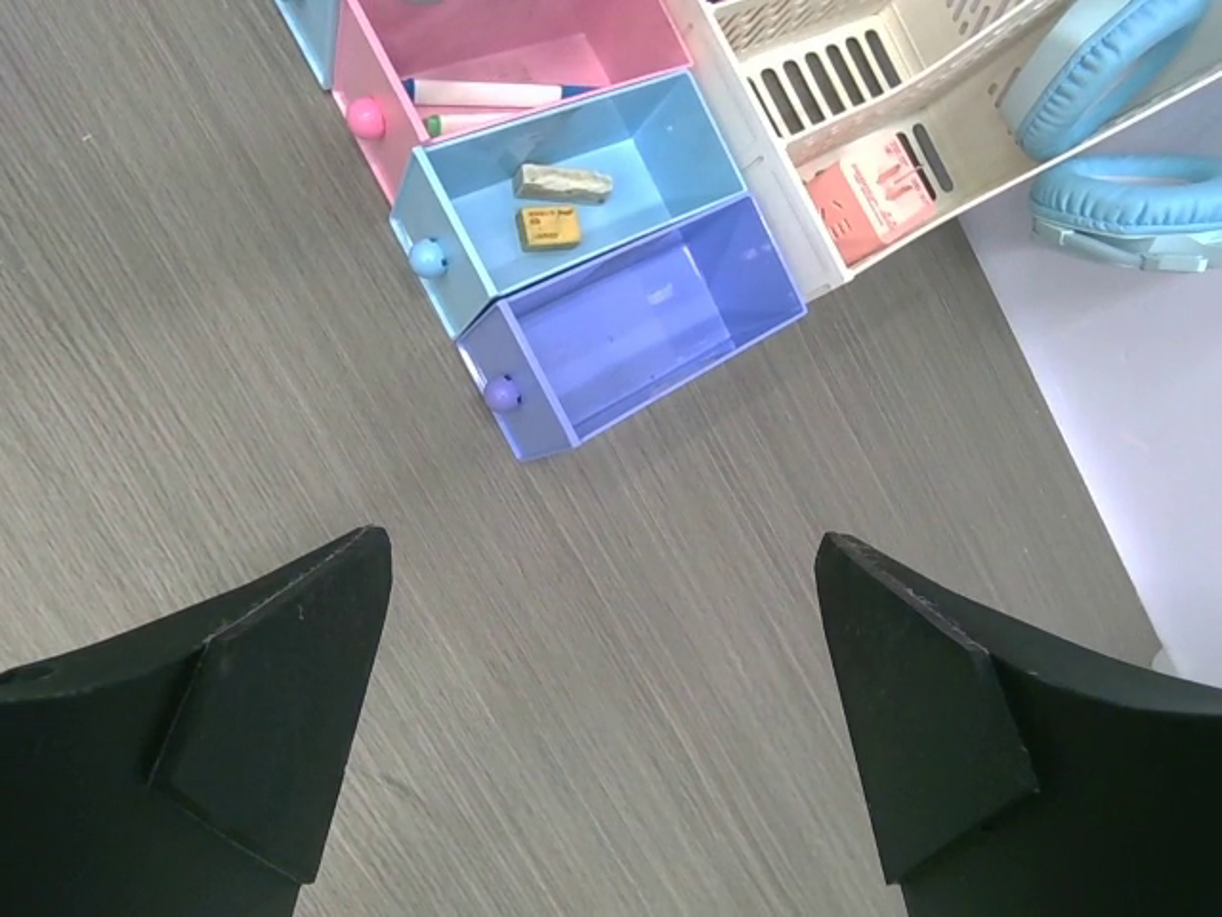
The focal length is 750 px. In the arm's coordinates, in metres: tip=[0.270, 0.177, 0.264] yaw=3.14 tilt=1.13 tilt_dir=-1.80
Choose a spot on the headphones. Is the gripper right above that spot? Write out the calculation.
Headphones: pixel (1131, 211)
Spot straight below the gripper: (394, 583)
Error right in the picture ≈ 0.365 m
Error up in the picture ≈ 0.210 m
Picture right, in the arm's axes = (cos(yaw), sin(yaw)) = (cos(3.14), sin(3.14)) = (-1.000, 0.002)
Picture up, in the arm's axes = (-sin(yaw), cos(yaw)) = (-0.002, -1.000)
Move = error right × picture right + error up × picture up = 0.365 × (-1.000, 0.002) + 0.210 × (-0.002, -1.000) = (-0.365, -0.209) m
New position = tip + move = (0.270, 0.177) + (-0.365, -0.209) = (-0.095, -0.032) m
Distance to move = √((-0.365)² + (-0.209)²) = 0.421 m
Lined up (within 0.02 m)? 0.421 ≥ 0.02, so no
